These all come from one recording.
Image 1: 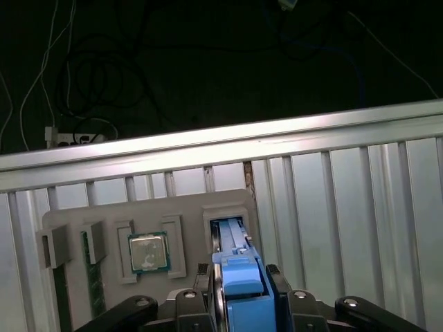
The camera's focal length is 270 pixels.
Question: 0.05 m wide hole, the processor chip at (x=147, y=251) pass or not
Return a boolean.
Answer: True

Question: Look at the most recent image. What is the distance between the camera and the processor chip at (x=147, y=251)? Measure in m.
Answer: Roughly 0.254 m.

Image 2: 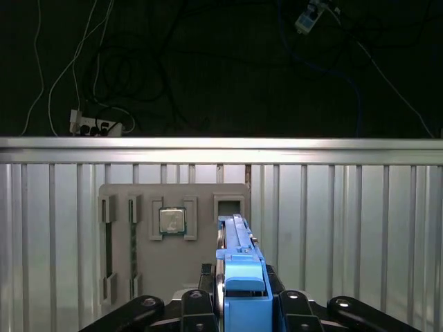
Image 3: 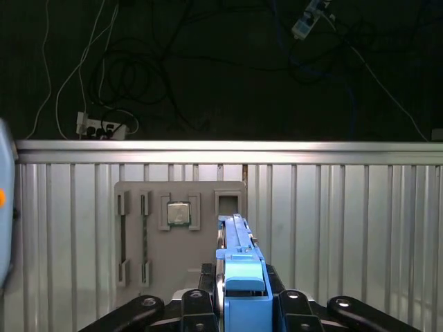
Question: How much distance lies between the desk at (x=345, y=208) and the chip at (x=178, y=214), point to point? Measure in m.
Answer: Roughly 0.271 m.

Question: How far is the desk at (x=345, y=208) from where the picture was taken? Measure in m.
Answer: Roughly 0.445 m.

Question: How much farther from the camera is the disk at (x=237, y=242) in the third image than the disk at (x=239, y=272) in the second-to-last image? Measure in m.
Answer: 0.040 m.

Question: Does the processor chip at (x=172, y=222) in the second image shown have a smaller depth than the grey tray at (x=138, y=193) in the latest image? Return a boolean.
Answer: True

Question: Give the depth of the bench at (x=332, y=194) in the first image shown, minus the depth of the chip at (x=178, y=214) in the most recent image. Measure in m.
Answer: -0.143 m.

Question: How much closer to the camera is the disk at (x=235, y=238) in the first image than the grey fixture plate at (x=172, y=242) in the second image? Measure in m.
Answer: 0.195 m.

